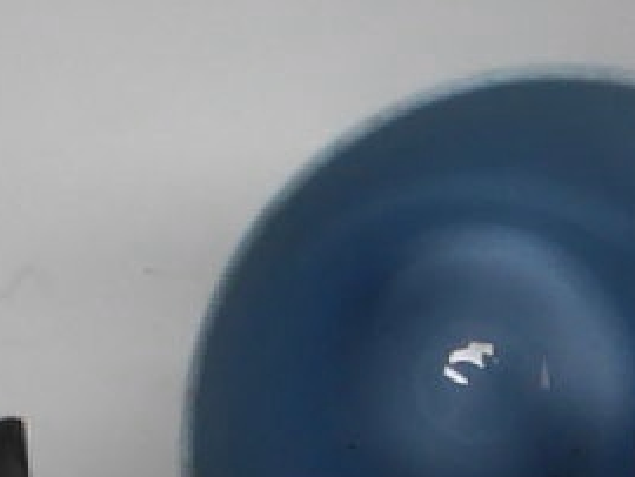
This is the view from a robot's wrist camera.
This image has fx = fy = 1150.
### is the surface at (450, 38) further away than 9 centimetres from cam
yep

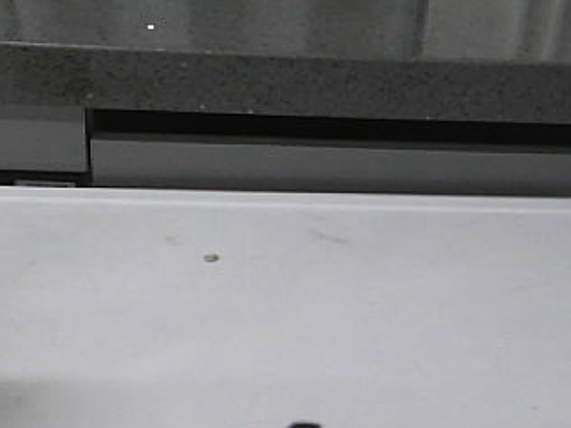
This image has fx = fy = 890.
### is the surface at (355, 74) further away than 30 centimetres from cam
yep

